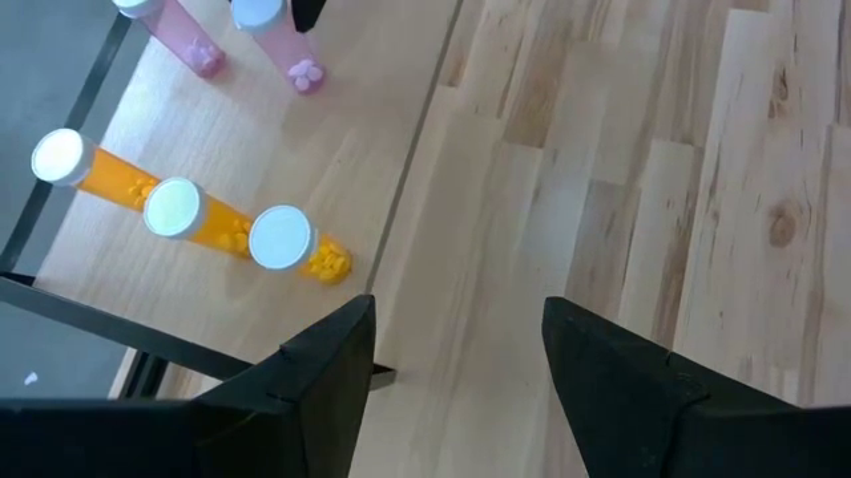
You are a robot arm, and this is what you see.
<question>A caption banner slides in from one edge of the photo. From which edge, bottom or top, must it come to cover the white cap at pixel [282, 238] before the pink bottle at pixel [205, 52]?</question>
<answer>bottom</answer>
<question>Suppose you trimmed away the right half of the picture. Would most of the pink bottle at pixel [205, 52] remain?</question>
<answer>yes</answer>
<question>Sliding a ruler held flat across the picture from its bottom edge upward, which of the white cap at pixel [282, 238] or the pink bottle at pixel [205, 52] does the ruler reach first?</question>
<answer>the white cap</answer>
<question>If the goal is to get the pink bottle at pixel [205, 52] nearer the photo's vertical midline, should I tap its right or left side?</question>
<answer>left</answer>
